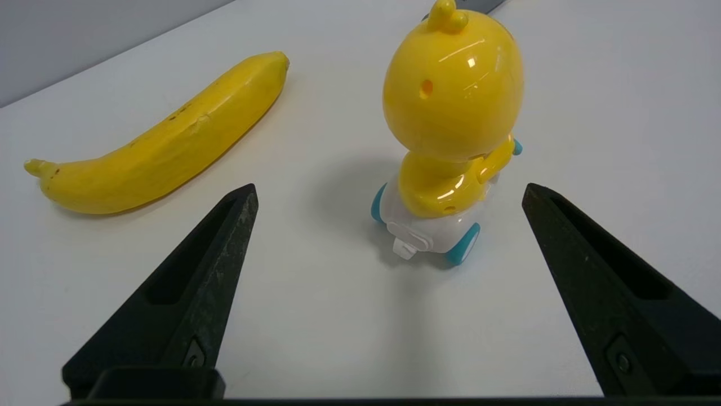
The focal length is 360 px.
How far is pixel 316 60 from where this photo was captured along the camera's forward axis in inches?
11.94

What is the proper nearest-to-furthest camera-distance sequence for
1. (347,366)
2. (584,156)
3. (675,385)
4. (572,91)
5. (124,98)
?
(675,385)
(347,366)
(584,156)
(572,91)
(124,98)

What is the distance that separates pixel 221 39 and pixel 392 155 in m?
0.223

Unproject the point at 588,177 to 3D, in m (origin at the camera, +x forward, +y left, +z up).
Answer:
(0.209, -0.133, 0.016)

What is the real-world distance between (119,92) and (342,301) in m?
0.292

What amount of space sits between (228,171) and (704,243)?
0.280 meters

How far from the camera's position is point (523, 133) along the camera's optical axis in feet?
0.762

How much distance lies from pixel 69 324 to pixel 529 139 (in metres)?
0.306

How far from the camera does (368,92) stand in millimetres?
274

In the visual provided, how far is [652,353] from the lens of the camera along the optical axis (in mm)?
69

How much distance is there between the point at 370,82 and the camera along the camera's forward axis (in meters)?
0.279

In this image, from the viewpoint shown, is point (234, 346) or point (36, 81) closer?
point (234, 346)

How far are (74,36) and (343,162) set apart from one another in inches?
11.69

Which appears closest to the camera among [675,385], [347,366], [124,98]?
[675,385]

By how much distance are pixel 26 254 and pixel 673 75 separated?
0.454 meters

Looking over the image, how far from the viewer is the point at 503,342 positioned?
174mm

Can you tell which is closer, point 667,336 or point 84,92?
point 667,336

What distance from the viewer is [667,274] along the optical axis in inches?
6.96

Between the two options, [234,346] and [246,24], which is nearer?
[234,346]

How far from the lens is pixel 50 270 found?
241 millimetres

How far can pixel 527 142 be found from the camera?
22.8cm

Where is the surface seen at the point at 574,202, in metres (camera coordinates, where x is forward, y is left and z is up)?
(0.203, -0.121, 0.002)

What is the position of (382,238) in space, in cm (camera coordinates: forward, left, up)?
(21.2, -1.3, -1.9)
